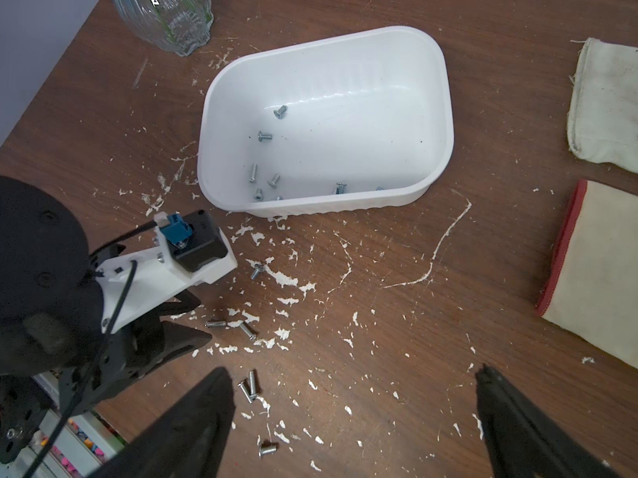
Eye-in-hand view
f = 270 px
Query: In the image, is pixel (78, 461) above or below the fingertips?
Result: below
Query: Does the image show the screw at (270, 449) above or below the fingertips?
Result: below
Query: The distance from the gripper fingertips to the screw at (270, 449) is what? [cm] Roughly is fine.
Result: approx 23 cm
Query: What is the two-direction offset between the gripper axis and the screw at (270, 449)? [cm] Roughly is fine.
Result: left: 8 cm, down: 20 cm
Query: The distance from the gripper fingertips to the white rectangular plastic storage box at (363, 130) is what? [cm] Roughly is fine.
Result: approx 27 cm
